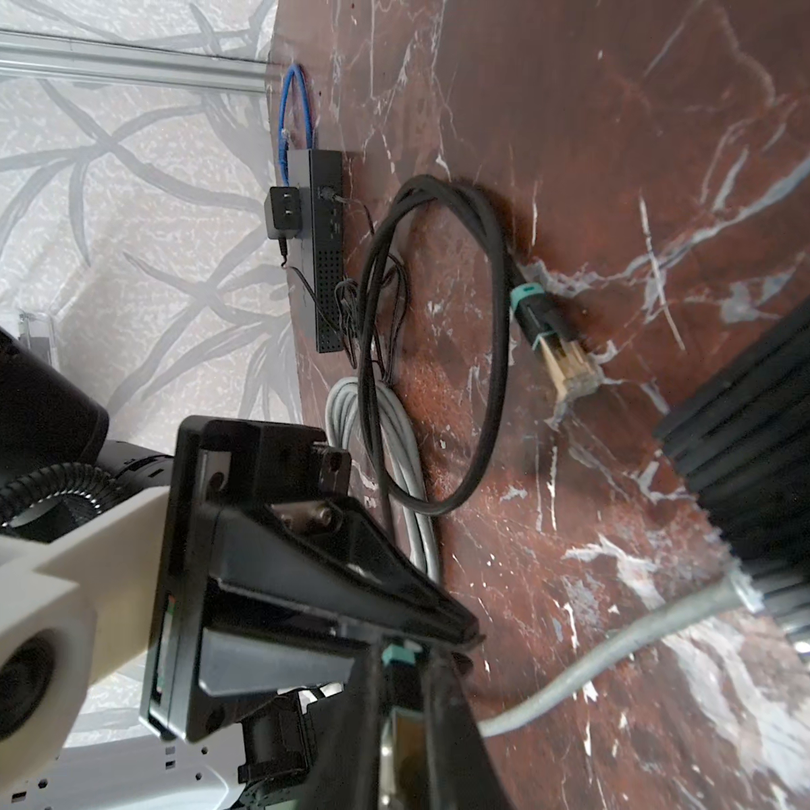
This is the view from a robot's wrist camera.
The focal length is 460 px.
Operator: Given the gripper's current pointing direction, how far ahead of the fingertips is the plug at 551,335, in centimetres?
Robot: Approximately 8 centimetres
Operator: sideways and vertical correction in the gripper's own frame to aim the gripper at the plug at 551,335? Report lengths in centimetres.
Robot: Right by 5 centimetres, up by 4 centimetres
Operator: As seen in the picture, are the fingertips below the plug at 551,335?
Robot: Yes
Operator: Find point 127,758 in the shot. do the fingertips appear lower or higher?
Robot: Higher
